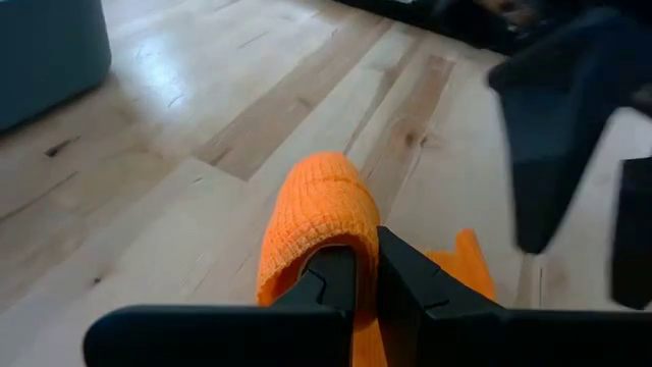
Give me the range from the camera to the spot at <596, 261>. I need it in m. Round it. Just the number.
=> 0.20
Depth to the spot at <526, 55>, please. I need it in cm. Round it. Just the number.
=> 12
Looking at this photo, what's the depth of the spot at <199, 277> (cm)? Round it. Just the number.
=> 16
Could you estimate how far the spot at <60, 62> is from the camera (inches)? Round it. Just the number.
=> 8
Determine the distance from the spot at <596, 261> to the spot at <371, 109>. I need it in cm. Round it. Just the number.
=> 19
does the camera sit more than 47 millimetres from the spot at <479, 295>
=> yes
